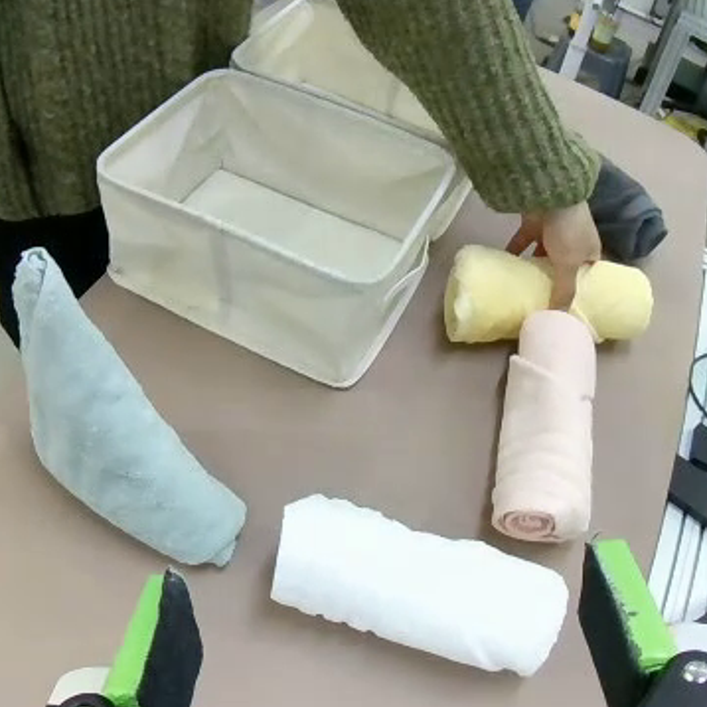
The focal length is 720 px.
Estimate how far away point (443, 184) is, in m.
0.629
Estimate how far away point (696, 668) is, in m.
0.082
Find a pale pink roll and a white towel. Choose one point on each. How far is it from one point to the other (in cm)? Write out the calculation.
Pale pink roll: pixel (548, 405), depth: about 57.8 cm
White towel: pixel (457, 599), depth: about 47.5 cm
Difference in the image plane: about 16.2 cm
Depth difference = 57.8 - 47.5 = 10.3 cm
Total distance = sqrt(difference in the image plane^2 + depth difference^2) = sqrt(16.2^2 + 10.3^2) = 19.2 cm
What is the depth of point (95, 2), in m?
0.562
